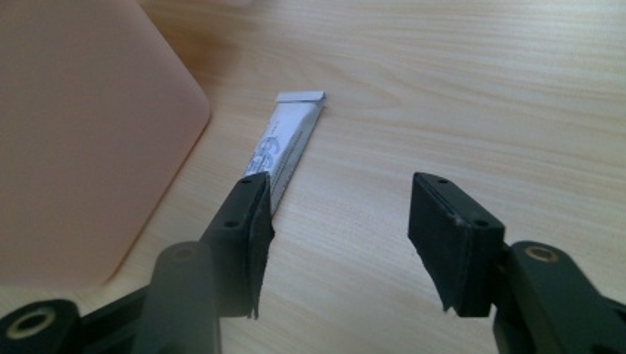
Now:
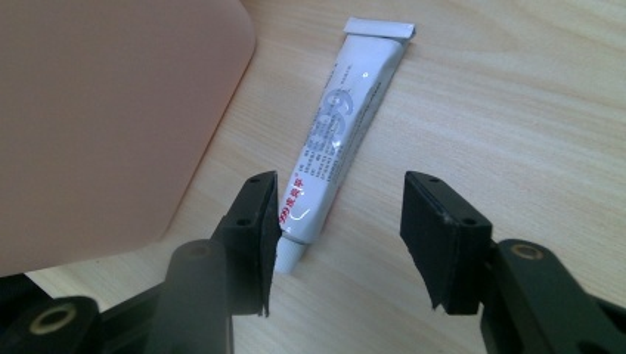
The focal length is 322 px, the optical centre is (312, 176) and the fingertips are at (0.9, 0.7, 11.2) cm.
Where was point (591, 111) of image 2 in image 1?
[457, 141]
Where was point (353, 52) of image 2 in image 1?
[281, 113]
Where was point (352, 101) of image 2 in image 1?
[279, 144]
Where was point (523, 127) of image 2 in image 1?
[412, 156]
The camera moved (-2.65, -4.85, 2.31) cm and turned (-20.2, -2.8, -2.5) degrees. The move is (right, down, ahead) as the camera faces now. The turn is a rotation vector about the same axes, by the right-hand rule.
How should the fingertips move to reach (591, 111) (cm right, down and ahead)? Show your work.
In image 1: (457, 141)
Lens distortion: small
Corrected for the turn = (457, 141) rotated by (20.2, 2.8, 2.5) degrees = (498, 22)
Disparity in x = 498 - 591 = -93 px
Pixels from centre = 498 - 312 = 186 px
Depth = (focal length · move right - pixels from centre · move ahead) / disparity = (322 · (-2.65) - 186 · 2.31) / (-93) = (-853.3 - 429.66) / (-93) = -1282.96 / (-93) = 13.8 cm
Right of the camera = (x - centre x) · depth / focal length = (591 - 312) · 13.8 / 322 = 12.0 cm
Down from the camera = (y - centre y) · depth / focal length = (111 - 176) · 13.8 / 322 = -2.8 cm
Offset = (right, down, depth) - fingertips = (12.0, -2.8, 13.8) - (0.9, 0.7, 11.2) = (11.1, -3.5, 2.6) cm
Would closing now pinch that exact spot? no
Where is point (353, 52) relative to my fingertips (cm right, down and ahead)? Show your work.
In image 1: (281, 113)
Lens distortion: small
Corrected for the turn = (281, 113) rotated by (20.2, 2.8, 2.5) degrees = (299, -20)
Disparity in y = -20 - 52 = -72 px
Pixels from centre = -20 - 176 = -196 px
Depth = (focal length · move down - pixels from centre · move ahead) / disparity = (322 · (-4.85) - (-196) · 2.31) / (-72) = (-1561.7 - (-452.76)) / (-72) = -1108.94 / (-72) = 15.4 cm
Right of the camera = (x - centre x) · depth / focal length = (353 - 312) · 15.4 / 322 = 2.0 cm
Down from the camera = (y - centre y) · depth / focal length = (52 - 176) · 15.4 / 322 = -5.9 cm
Offset = (right, down, depth) - fingertips = (2.0, -5.9, 15.4) - (0.9, 0.7, 11.2) = (1.1, -6.6, 4.2) cm
Would closing now pinch that exact spot? no
